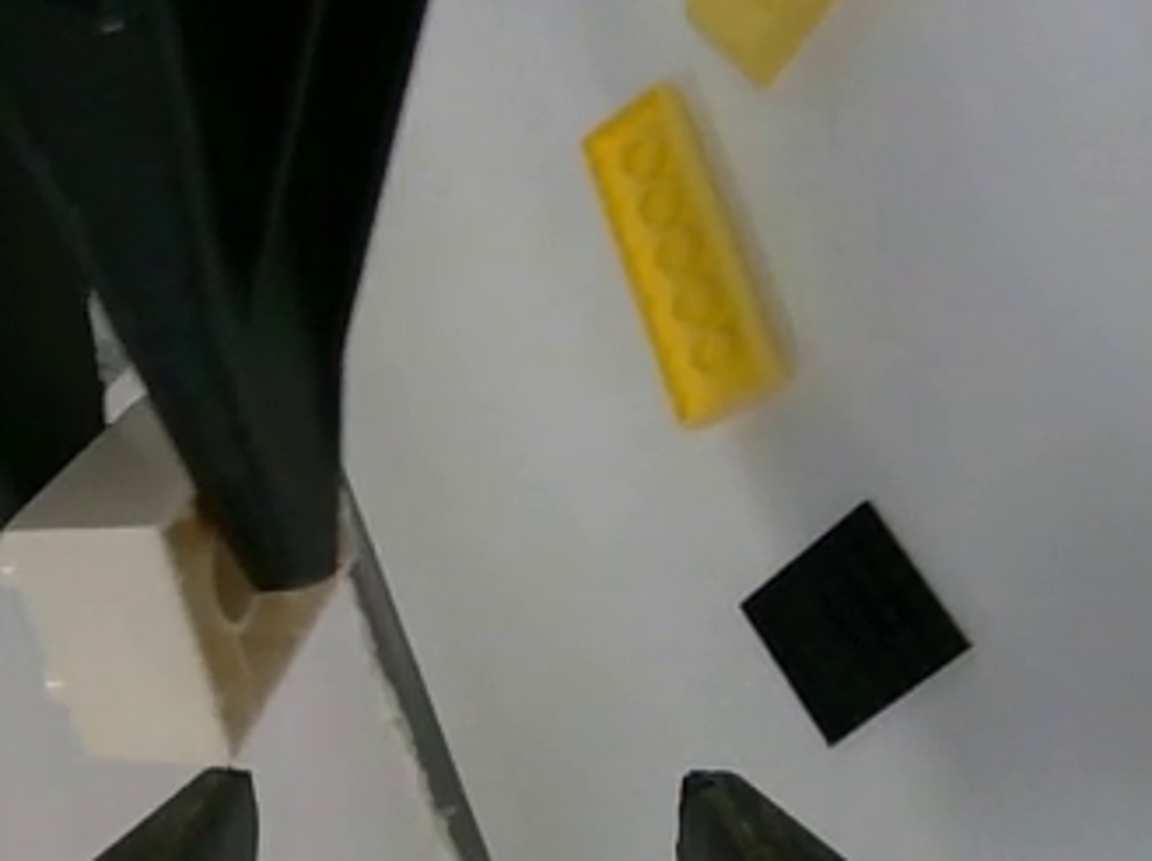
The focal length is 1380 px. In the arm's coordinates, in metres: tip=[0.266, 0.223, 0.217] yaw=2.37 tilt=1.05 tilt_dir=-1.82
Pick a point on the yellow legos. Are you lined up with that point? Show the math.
Yellow legos: at (691, 253)
Going straight down, the gripper lands at: (1112, 696)
Gap right in the picture ≈ -0.110 m
Gap up in the picture ≈ 0.122 m
Picture right, in the arm's axes = (cos(yaw), sin(yaw)) = (cos(2.37), sin(2.37)) = (-0.717, 0.697)
Picture up, in the arm's axes = (-sin(yaw), cos(yaw)) = (-0.697, -0.717)
Move = gap right × picture right + gap up × picture up = -0.110 × (-0.717, 0.697) + 0.122 × (-0.697, -0.717) = (-0.006, -0.164) m
New position = tip + move = (0.266, 0.223) + (-0.006, -0.164) = (0.260, 0.059) m
Length of the move = √((-0.006)² + (-0.164)²) = 0.164 m
Lined up (within 0.02 m)? 0.164 ≥ 0.02, so no
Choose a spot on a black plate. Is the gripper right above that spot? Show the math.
Black plate: at (856, 617)
Going straight down, the gripper lands at: (1112, 696)
Gap right in the picture ≈ -0.066 m
Gap up in the picture ≈ 0.019 m
Picture right, in the arm's axes = (cos(yaw), sin(yaw)) = (cos(2.37), sin(2.37)) = (-0.717, 0.697)
Picture up, in the arm's axes = (-sin(yaw), cos(yaw)) = (-0.697, -0.717)
Move = gap right × picture right + gap up × picture up = -0.066 × (-0.717, 0.697) + 0.019 × (-0.697, -0.717) = (0.034, -0.060) m
New position = tip + move = (0.266, 0.223) + (0.034, -0.060) = (0.300, 0.163) m
Length of the move = √(0.034² + (-0.060)²) = 0.069 m
Lined up (within 0.02 m)? 0.069 ≥ 0.02, so no
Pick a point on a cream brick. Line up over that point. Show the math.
Cream brick: at (131, 631)
Going straight down, the gripper lands at: (1112, 696)
Gap right in the picture ≈ -0.029 m
Gap up in the picture ≈ 0.019 m
Picture right, in the arm's axes = (cos(yaw), sin(yaw)) = (cos(2.37), sin(2.37)) = (-0.717, 0.697)
Picture up, in the arm's axes = (-sin(yaw), cos(yaw)) = (-0.697, -0.717)
Move = gap right × picture right + gap up × picture up = -0.029 × (-0.717, 0.697) + 0.019 × (-0.697, -0.717) = (0.008, -0.034) m
New position = tip + move = (0.266, 0.223) + (0.008, -0.034) = (0.274, 0.189) m
Length of the move = √(0.008² + (-0.034)²) = 0.035 m
Lined up to begin with (within 0.02 m)? 0.035 ≥ 0.02, so no
